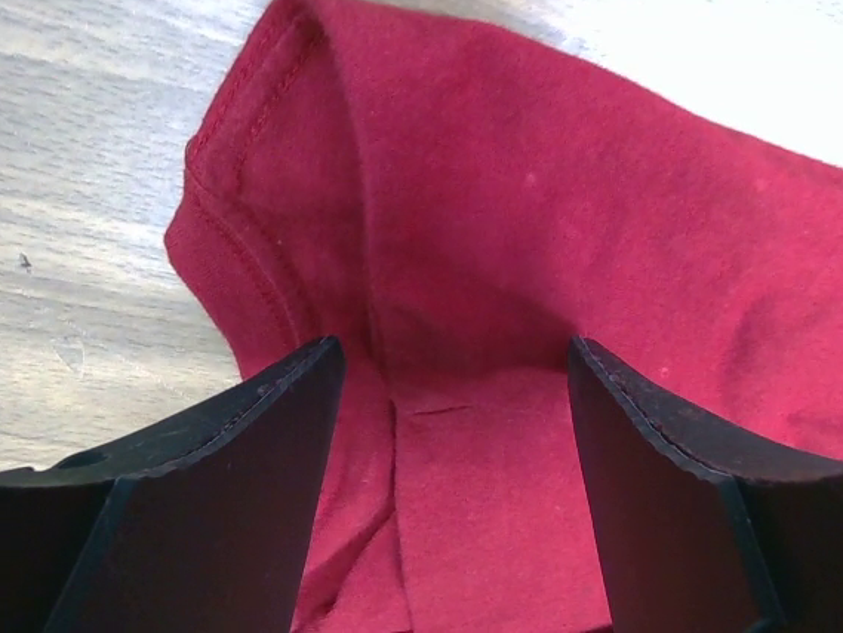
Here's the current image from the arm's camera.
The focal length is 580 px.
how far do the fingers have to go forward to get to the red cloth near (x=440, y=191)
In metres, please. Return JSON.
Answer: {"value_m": 0.020}
